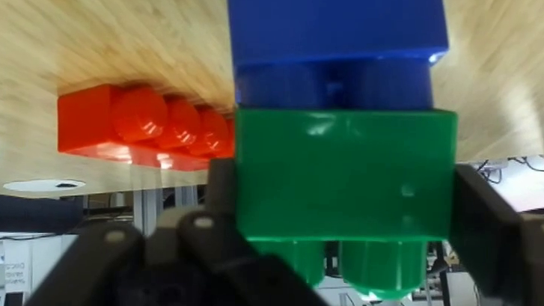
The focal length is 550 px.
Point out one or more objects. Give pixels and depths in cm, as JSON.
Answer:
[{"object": "green block", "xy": [345, 173], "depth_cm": 15.0}]

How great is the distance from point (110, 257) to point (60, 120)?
0.209 m

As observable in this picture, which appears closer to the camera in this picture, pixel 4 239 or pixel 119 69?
pixel 119 69

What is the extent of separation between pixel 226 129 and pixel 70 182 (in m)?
0.357

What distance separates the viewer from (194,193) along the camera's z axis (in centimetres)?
92.4

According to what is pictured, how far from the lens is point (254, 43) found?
160 millimetres

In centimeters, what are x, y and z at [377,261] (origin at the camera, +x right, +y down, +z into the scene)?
(3.0, 3.1, 16.0)

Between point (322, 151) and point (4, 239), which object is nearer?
point (322, 151)

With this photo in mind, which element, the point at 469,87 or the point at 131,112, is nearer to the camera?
the point at 131,112

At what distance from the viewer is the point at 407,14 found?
157 mm

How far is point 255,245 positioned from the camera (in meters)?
0.155

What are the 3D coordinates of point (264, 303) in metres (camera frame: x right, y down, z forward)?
(-0.001, 0.024, 0.090)

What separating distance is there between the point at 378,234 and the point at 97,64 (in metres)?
0.163

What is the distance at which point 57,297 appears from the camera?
94mm

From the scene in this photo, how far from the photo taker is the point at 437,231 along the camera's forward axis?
154 millimetres

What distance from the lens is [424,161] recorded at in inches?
5.98

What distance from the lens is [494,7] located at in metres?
0.223

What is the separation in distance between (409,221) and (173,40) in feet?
0.427
